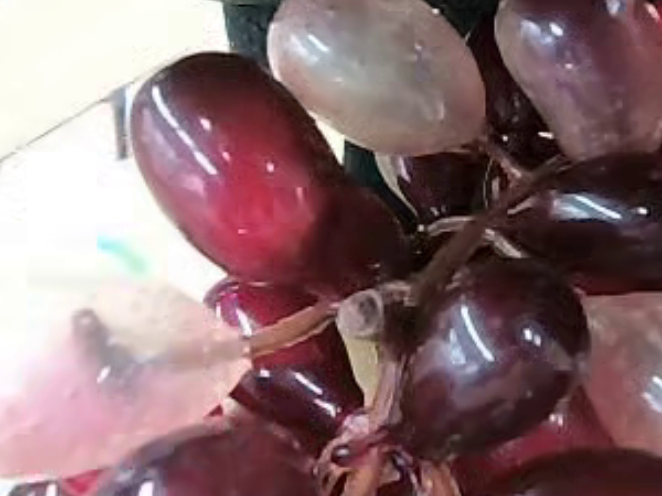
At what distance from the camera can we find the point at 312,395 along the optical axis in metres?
0.084

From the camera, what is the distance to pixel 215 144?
0.240 ft

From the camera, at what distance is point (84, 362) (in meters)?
0.067

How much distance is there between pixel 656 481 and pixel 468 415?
19mm

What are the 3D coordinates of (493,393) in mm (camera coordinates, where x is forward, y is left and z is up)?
(67, -17, -15)

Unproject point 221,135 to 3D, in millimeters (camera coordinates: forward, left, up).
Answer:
(73, 11, 12)

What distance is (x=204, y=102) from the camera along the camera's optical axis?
74mm

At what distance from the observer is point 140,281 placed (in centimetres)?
7.4

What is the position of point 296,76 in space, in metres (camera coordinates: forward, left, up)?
(0.078, 0.004, 0.020)

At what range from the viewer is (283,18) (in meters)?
0.078

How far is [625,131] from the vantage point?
0.251ft

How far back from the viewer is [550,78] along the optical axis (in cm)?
7.4

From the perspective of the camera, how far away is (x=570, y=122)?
0.078m

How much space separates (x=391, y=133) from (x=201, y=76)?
2.3cm

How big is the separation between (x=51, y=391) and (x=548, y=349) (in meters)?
0.048
